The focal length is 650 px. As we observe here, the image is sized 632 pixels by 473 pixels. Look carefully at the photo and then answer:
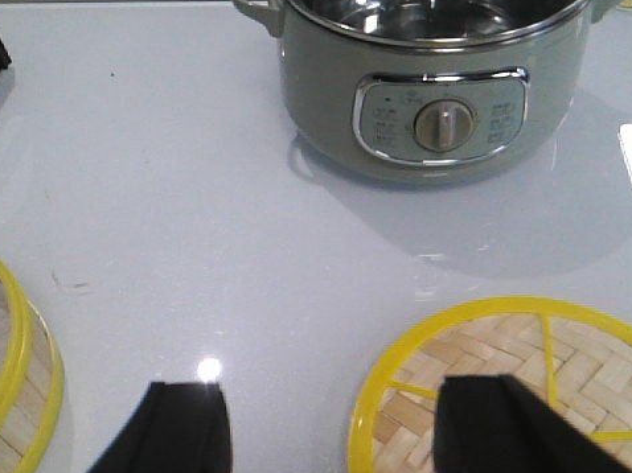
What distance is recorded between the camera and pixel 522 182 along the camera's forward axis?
53.3 cm

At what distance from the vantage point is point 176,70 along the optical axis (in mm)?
661

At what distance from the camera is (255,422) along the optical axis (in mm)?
407

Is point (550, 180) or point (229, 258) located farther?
point (550, 180)

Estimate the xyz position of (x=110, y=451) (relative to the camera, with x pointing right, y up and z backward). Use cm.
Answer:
(-2.8, -3.0, -9.0)

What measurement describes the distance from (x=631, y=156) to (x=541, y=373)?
0.837 feet

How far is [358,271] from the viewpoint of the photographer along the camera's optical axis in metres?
0.481

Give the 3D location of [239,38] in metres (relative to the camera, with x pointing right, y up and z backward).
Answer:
(-0.080, 0.208, -0.693)

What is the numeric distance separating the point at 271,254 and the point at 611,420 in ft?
0.838

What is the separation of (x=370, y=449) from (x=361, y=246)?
0.563 ft

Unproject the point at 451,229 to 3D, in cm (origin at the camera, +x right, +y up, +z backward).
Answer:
(10.5, 0.6, -50.3)

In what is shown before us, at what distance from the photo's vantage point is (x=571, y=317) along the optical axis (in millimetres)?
420

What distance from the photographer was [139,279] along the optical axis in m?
0.487

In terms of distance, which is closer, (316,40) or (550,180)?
(316,40)

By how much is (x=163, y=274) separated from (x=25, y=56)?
351 mm

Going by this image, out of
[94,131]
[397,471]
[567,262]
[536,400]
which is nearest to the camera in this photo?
[536,400]

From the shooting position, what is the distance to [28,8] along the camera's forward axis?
754 mm

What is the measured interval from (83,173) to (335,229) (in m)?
0.229

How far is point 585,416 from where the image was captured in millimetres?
360

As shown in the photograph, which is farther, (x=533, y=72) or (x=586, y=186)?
(x=586, y=186)

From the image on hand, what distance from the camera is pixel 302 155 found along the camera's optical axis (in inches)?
22.42

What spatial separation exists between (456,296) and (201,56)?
38.2cm

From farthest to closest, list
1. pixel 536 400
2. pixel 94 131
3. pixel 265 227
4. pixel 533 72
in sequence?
pixel 94 131 > pixel 265 227 > pixel 533 72 > pixel 536 400
